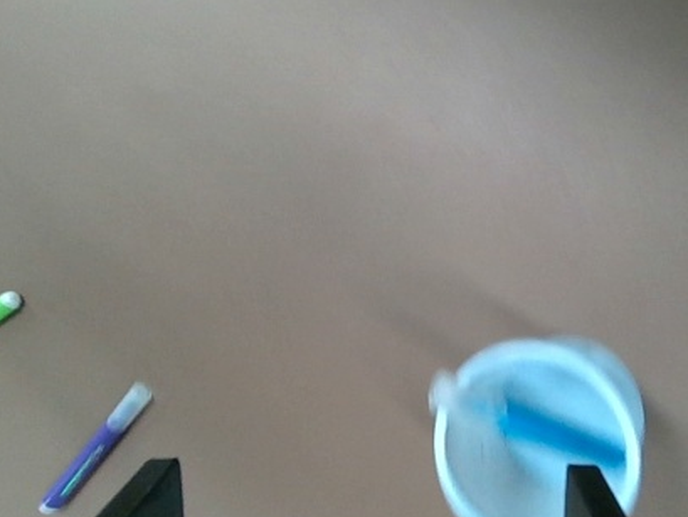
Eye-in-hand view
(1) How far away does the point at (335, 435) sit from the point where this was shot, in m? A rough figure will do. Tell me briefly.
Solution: Looking through the camera, the point at (335, 435) is about 0.43 m away.
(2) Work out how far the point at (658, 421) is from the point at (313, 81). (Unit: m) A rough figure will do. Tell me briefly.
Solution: The distance separating the point at (658, 421) and the point at (313, 81) is roughly 0.30 m.
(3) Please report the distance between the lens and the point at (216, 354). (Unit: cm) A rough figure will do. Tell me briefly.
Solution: Along the camera's viewing axis, the point at (216, 354) is 48 cm out.
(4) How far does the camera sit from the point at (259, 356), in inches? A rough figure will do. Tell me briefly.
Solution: The estimated depth of the point at (259, 356) from the camera is 18 in.
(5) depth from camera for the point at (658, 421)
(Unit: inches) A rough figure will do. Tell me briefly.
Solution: The distance between the lens and the point at (658, 421) is 13 in.
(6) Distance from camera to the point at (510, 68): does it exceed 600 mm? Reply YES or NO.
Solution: NO
